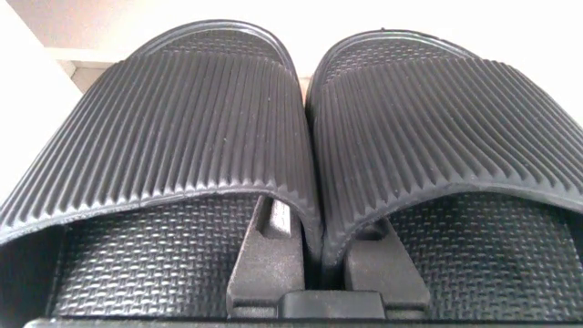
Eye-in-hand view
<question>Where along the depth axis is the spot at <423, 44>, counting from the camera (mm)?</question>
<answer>155 millimetres</answer>
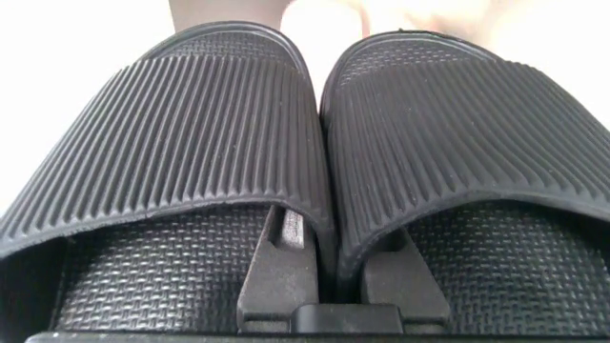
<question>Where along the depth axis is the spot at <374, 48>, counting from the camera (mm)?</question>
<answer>161 millimetres</answer>
